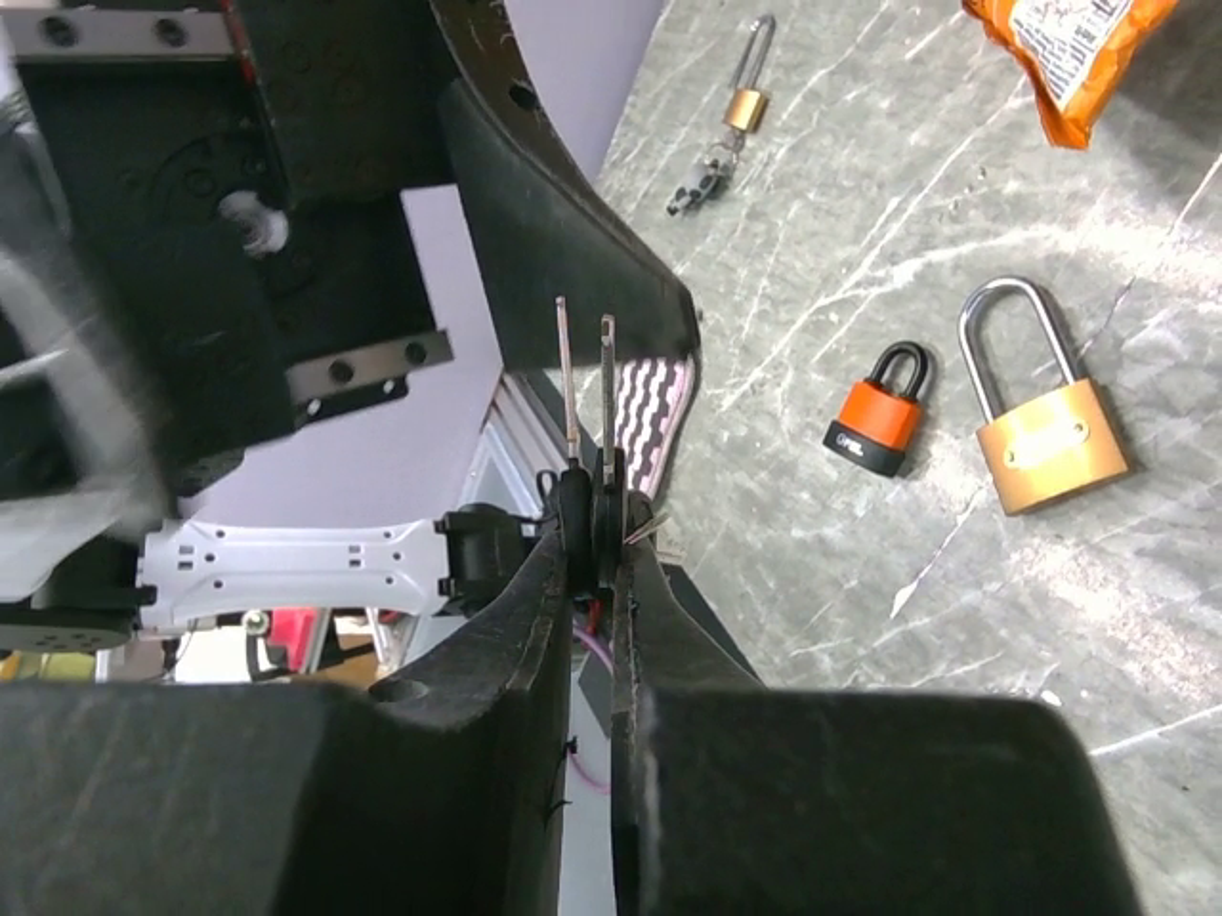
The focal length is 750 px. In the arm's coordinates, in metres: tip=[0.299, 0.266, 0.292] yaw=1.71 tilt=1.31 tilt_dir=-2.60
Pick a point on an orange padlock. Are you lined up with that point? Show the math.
Orange padlock: pixel (875, 424)
Going straight down, the gripper lands at: (1190, 587)
Offset right in the picture ≈ -0.128 m
Offset up in the picture ≈ 0.092 m
Picture right, in the arm's axes = (cos(yaw), sin(yaw)) = (cos(1.71), sin(1.71)) = (-0.139, 0.990)
Picture up, in the arm's axes = (-sin(yaw), cos(yaw)) = (-0.990, -0.139)
Move = offset right · picture right + offset up · picture up = -0.128 · (-0.139, 0.990) + 0.092 · (-0.990, -0.139) = (-0.073, -0.140) m
Target = tip + move = (0.299, 0.266) + (-0.073, -0.140) = (0.226, 0.126) m
Length of the move = √((-0.073)² + (-0.140)²) = 0.158 m
Lined up (within 0.02 m)? 0.158 ≥ 0.02, so no
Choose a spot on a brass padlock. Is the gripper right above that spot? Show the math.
Brass padlock: pixel (1054, 447)
Going straight down, the gripper lands at: (1190, 587)
Offset right in the picture ≈ -0.038 m
Offset up in the picture ≈ 0.063 m
Picture right, in the arm's axes = (cos(yaw), sin(yaw)) = (cos(1.71), sin(1.71)) = (-0.139, 0.990)
Picture up, in the arm's axes = (-sin(yaw), cos(yaw)) = (-0.990, -0.139)
Move = offset right · picture right + offset up · picture up = -0.038 · (-0.139, 0.990) + 0.063 · (-0.990, -0.139) = (-0.057, -0.046) m
Target = tip + move = (0.299, 0.266) + (-0.057, -0.046) = (0.242, 0.220) m
Length of the move = √((-0.057)² + (-0.046)²) = 0.073 m
Lined up (within 0.02 m)? 0.073 ≥ 0.02, so no
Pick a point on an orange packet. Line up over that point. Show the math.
Orange packet: pixel (1075, 46)
Going straight down, the gripper lands at: (1190, 587)
Offset right in the picture ≈ 0.018 m (as if seen from straight overhead; perspective puts the point's pixel left of the landing spot)
Offset up in the picture ≈ 0.205 m
Picture right, in the arm's axes = (cos(yaw), sin(yaw)) = (cos(1.71), sin(1.71)) = (-0.139, 0.990)
Picture up, in the arm's axes = (-sin(yaw), cos(yaw)) = (-0.990, -0.139)
Move = offset right · picture right + offset up · picture up = 0.018 · (-0.139, 0.990) + 0.205 · (-0.990, -0.139) = (-0.205, -0.011) m
Target = tip + move = (0.299, 0.266) + (-0.205, -0.011) = (0.094, 0.255) m
Length of the move = √((-0.205)² + (-0.011)²) = 0.205 m
Lined up before the move (within 0.02 m)? 0.205 ≥ 0.02, so no
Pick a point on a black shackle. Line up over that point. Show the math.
Black shackle: pixel (902, 348)
Going straight down, the gripper lands at: (1190, 587)
Offset right in the picture ≈ -0.115 m
Offset up in the picture ≈ 0.135 m
Picture right, in the arm's axes = (cos(yaw), sin(yaw)) = (cos(1.71), sin(1.71)) = (-0.139, 0.990)
Picture up, in the arm's axes = (-sin(yaw), cos(yaw)) = (-0.990, -0.139)
Move = offset right · picture right + offset up · picture up = -0.115 · (-0.139, 0.990) + 0.135 · (-0.990, -0.139) = (-0.118, -0.133) m
Target = tip + move = (0.299, 0.266) + (-0.118, -0.133) = (0.181, 0.133) m
Length of the move = √((-0.118)² + (-0.133)²) = 0.178 m
Lined up before the move (within 0.02 m)? 0.178 ≥ 0.02, so no
